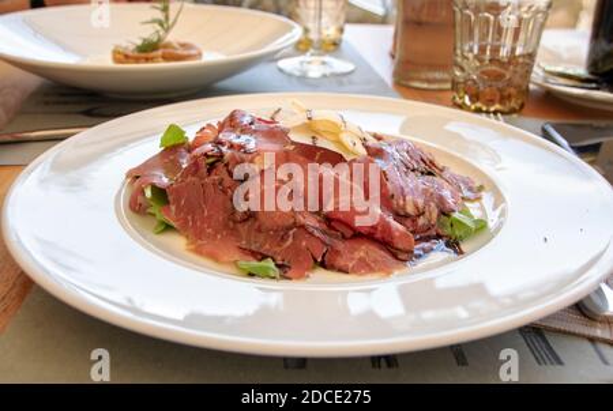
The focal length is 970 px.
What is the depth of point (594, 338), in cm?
43.6
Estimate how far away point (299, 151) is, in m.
0.50
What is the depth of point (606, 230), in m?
0.47
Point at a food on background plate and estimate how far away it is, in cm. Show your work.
Pixel: (304, 230)
Edges: (127, 176), (484, 222)
Size in pixels = √((484 − 127)² + (222 − 176)²) = 360 px
True size ≈ 18.2 cm
Distance = focal length × true size / size in pixels = 970 × 18.2 / 360 = 49.0 cm
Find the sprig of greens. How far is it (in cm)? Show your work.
Pixel: (157, 207)
Edges: (151, 185), (162, 230)
Size in pixels = √((162 − 151)² + (230 − 185)²) = 46 px
True size ≈ 2.4 cm
Distance = focal length × true size / size in pixels = 970 × 2.4 / 46 = 50.6 cm
